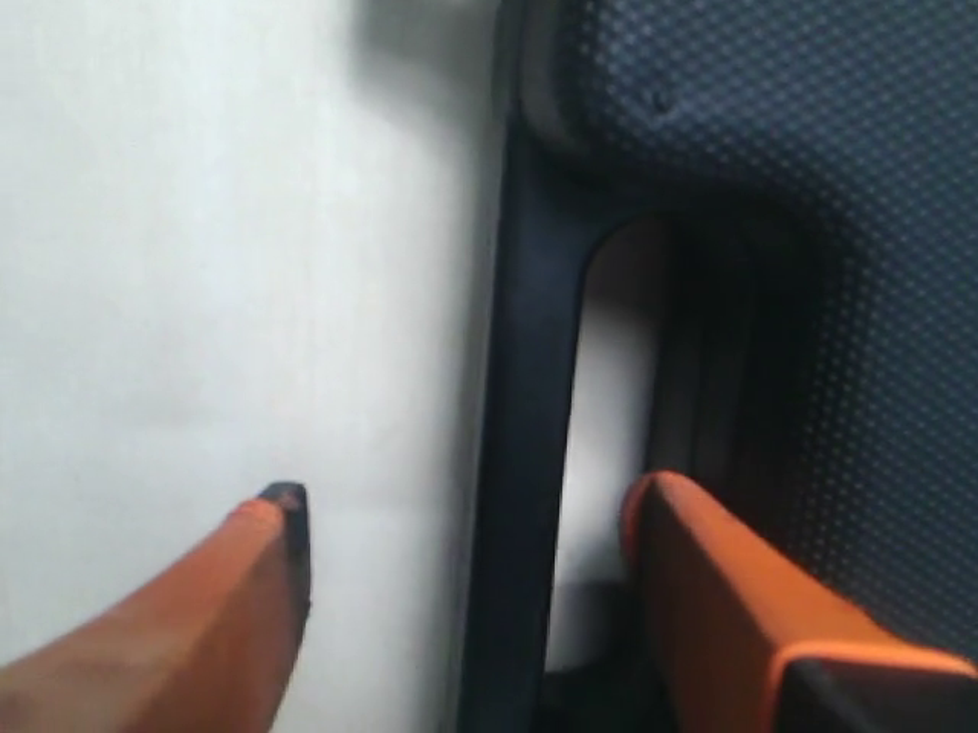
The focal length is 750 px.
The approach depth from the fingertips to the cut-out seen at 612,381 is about 3.6cm.
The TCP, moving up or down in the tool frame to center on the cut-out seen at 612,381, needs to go 1.1cm up.
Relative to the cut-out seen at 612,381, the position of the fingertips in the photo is lower.
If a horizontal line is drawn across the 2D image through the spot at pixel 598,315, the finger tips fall below it.
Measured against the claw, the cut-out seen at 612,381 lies right.
